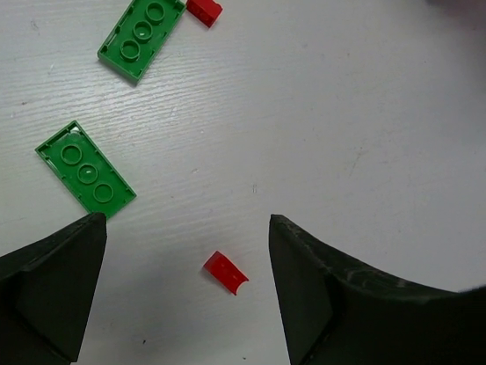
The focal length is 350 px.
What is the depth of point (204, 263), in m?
0.259
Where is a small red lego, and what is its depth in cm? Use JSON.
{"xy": [201, 5], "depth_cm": 23.9}
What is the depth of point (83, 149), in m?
0.229
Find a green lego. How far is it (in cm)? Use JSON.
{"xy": [150, 17], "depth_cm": 23.8}
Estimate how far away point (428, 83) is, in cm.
30.9
